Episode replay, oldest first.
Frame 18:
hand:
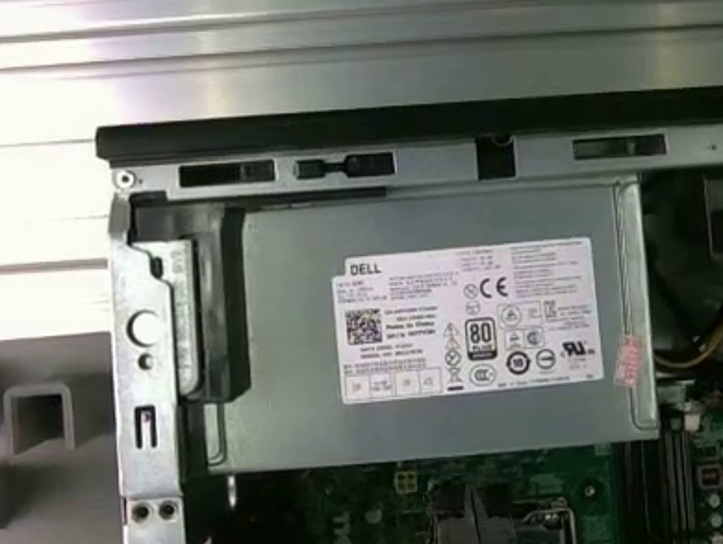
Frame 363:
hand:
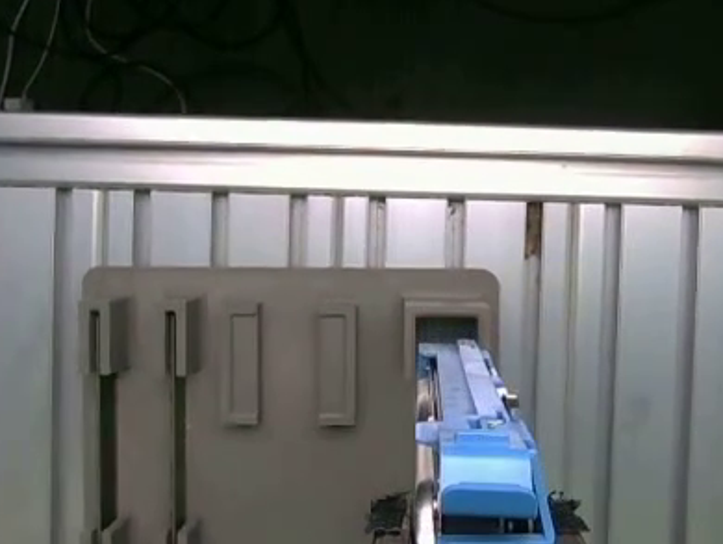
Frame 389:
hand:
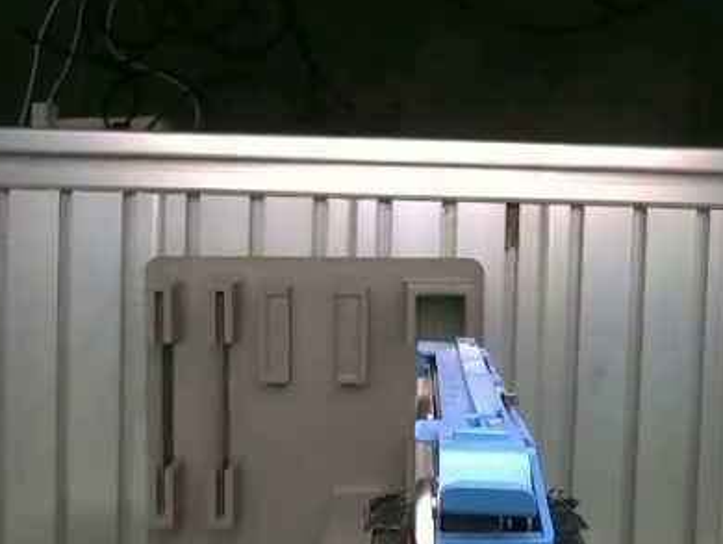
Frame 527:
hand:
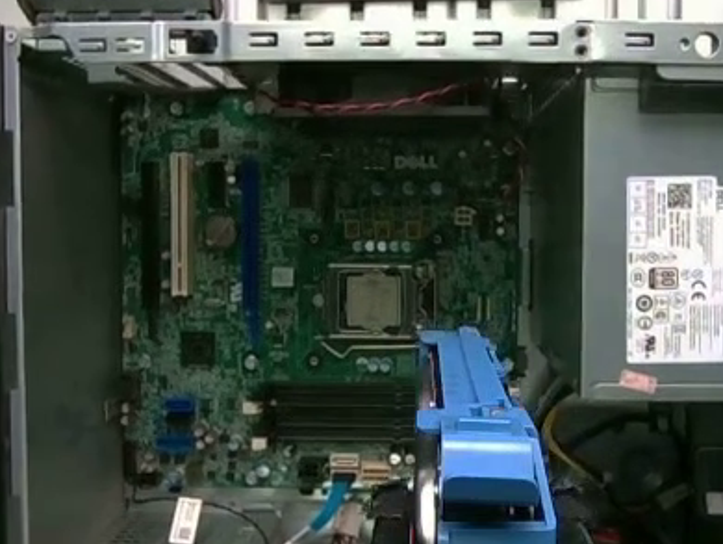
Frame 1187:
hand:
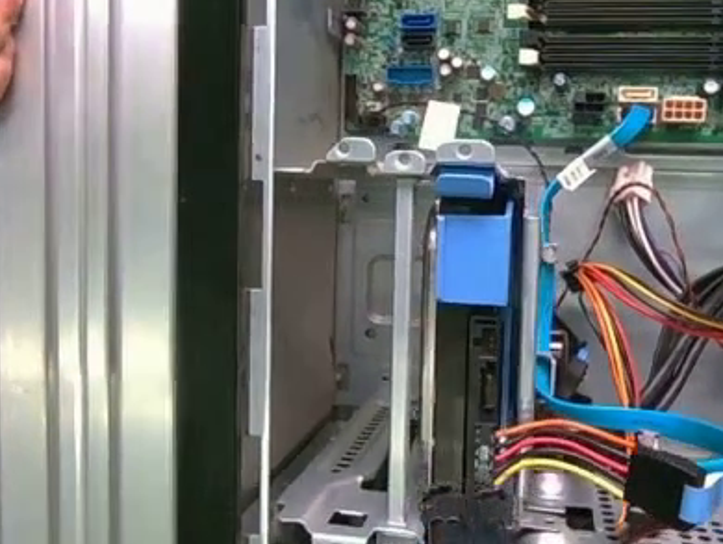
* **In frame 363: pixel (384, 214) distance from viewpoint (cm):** 37.2
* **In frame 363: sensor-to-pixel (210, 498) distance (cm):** 37.6
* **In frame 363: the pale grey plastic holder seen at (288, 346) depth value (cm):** 36.7
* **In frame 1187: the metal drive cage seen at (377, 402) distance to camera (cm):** 38.1
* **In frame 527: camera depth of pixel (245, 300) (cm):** 45.3
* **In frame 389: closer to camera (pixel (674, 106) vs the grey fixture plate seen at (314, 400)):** grey fixture plate seen at (314, 400)
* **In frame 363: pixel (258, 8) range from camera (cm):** 118.5
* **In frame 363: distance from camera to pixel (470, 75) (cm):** 116.2
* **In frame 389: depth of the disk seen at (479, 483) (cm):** 13.3
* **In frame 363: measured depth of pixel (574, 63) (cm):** 114.8
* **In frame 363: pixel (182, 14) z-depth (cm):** 120.0
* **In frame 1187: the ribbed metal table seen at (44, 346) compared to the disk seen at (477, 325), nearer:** disk
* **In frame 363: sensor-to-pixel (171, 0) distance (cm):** 120.0
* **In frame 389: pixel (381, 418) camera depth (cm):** 45.3
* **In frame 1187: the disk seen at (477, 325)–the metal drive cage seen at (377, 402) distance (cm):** 16.9
